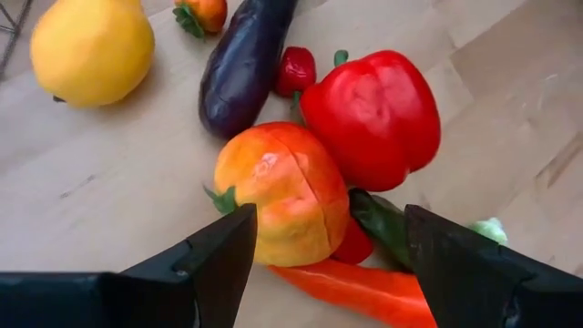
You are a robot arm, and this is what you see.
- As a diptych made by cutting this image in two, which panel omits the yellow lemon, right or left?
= right
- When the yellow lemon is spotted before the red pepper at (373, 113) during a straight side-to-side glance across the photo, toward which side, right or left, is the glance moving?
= right
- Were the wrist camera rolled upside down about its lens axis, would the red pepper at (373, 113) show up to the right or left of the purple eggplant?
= left
